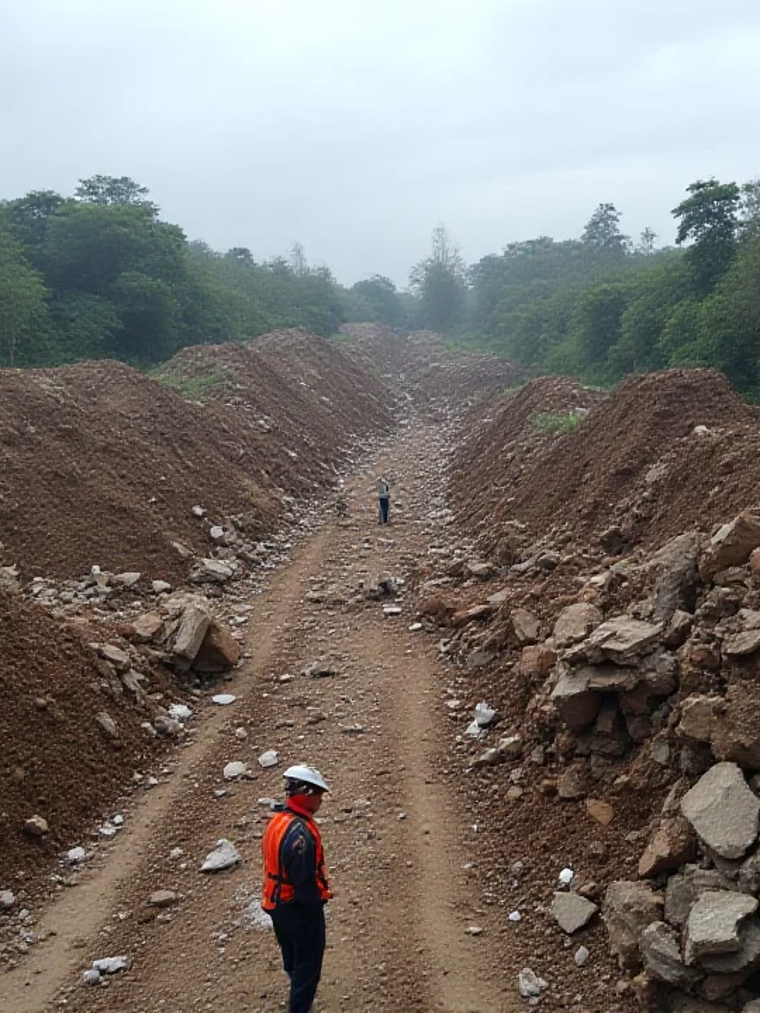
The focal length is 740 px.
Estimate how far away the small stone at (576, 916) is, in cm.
500.4
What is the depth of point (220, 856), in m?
5.836
